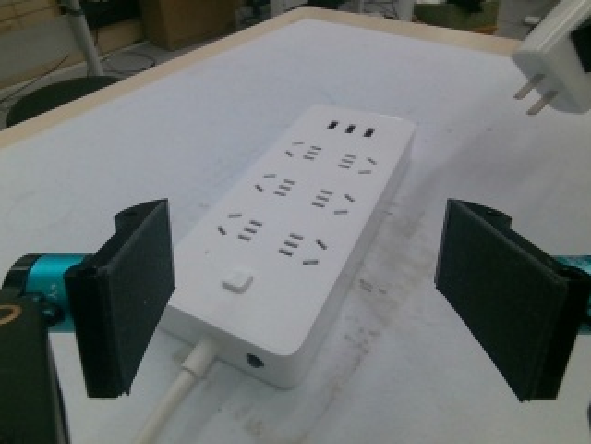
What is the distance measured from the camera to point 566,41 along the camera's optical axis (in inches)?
8.12

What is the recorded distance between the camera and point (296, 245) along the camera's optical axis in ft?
0.691

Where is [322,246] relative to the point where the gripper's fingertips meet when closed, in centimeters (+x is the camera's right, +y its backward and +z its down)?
(1.1, -9.7, 0.7)

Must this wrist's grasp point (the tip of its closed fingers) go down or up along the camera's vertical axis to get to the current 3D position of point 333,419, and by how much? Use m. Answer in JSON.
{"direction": "down", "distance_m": 0.077}

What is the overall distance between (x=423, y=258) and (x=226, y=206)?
0.401ft

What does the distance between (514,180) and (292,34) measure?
42.3cm

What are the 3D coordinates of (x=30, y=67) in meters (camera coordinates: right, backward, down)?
(-1.236, -1.768, -0.720)

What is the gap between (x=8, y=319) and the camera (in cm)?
6.0

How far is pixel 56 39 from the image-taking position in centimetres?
181.4

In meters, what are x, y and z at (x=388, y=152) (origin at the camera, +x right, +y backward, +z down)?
(0.064, -0.283, -0.048)

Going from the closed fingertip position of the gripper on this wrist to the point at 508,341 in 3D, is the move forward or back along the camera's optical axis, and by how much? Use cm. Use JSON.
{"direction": "back", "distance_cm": 2.9}

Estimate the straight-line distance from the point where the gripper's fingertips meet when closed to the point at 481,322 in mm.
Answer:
47

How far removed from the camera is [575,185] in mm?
303

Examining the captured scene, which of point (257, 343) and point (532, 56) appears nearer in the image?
point (257, 343)

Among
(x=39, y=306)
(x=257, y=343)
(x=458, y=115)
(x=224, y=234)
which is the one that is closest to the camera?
(x=39, y=306)

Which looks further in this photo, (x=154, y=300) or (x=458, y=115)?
(x=458, y=115)

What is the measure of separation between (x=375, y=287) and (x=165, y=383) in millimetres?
121

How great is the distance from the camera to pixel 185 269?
0.645 feet

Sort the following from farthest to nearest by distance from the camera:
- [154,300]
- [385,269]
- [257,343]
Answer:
[385,269]
[257,343]
[154,300]

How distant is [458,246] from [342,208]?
133 mm

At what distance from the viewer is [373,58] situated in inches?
20.35

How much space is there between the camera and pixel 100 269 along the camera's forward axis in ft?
0.225

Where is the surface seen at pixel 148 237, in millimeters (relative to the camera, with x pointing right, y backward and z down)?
(-33, -88, 4)

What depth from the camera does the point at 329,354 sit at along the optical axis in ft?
0.639

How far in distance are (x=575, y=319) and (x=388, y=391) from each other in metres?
0.124

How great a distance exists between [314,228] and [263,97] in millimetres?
254

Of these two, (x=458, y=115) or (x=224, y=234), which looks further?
(x=458, y=115)
